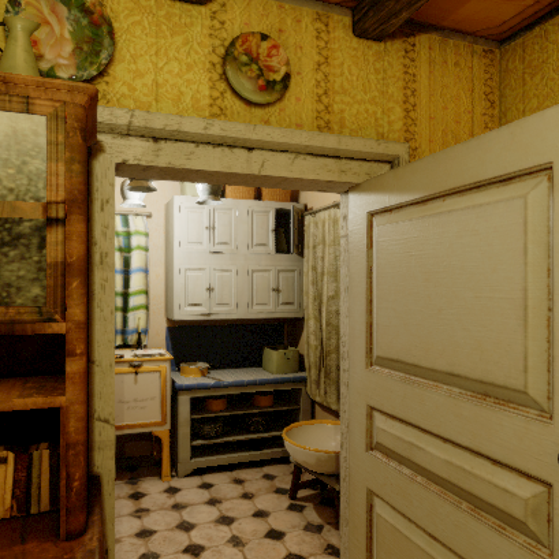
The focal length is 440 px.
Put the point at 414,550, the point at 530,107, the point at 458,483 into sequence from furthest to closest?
the point at 530,107, the point at 414,550, the point at 458,483

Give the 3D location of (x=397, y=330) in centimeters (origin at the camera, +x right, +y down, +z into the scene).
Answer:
(46, 20, 179)

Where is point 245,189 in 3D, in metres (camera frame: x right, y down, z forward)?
(-0.35, -0.87, 4.23)

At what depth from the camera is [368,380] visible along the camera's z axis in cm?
196

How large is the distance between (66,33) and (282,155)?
936mm

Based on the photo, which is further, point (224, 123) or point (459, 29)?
point (459, 29)

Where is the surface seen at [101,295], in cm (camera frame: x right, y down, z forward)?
(-67, 6, 157)

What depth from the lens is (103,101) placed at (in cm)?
162

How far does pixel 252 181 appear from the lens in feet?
6.38

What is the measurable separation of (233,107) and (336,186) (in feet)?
1.97

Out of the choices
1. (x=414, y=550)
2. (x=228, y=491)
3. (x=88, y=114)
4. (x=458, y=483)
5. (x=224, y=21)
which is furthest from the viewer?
(x=228, y=491)

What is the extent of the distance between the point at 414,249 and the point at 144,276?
2.99 metres

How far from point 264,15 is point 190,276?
238 cm

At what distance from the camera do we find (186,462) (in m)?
3.70

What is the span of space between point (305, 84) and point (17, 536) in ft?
6.46

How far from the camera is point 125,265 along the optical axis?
4045mm

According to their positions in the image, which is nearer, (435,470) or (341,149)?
(435,470)

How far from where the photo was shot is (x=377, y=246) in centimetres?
191

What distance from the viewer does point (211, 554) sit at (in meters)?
2.64

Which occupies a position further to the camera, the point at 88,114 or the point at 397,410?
the point at 397,410

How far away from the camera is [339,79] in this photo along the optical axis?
2.04m

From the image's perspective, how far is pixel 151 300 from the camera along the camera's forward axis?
4205mm

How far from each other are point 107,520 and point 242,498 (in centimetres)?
202
